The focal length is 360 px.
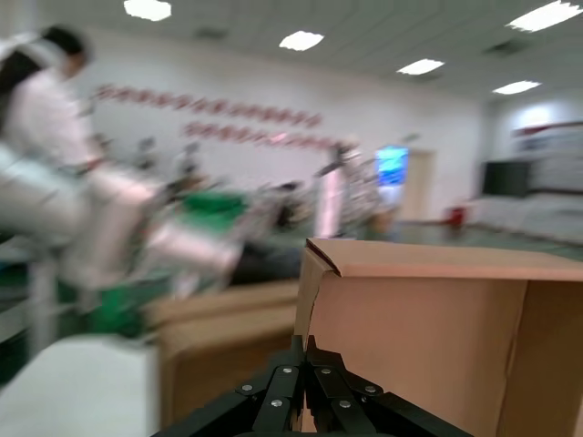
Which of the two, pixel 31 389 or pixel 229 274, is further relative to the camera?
pixel 31 389

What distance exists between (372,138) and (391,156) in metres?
0.427

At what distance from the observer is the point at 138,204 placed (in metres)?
0.373

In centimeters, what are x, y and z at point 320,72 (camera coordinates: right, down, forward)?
(40.4, -222.4, 535.7)

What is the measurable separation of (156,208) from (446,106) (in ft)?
21.082

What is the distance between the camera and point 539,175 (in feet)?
18.112

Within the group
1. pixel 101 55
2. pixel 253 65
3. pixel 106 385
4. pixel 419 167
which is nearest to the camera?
pixel 106 385

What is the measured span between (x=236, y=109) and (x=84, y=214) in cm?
498.7

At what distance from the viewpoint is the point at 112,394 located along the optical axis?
54.6cm

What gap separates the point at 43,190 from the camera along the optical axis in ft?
1.186

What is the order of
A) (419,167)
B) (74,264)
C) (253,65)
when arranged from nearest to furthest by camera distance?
(74,264) → (253,65) → (419,167)

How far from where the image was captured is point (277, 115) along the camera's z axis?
5.229 metres

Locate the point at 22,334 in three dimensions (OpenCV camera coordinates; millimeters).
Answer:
(-1424, 603, 1853)

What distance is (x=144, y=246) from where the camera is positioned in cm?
39.4

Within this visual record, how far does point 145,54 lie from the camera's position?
4.655 meters

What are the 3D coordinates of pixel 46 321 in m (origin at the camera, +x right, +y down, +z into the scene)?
(-1.104, 0.457, 1.581)

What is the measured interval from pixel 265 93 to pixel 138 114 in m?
1.777

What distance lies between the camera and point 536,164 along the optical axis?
5.562 meters

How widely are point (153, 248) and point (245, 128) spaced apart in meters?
4.940

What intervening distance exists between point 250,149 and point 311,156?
3.079 ft

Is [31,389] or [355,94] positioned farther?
[355,94]

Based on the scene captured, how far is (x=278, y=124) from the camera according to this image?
17.222 feet

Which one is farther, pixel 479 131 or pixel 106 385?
pixel 479 131
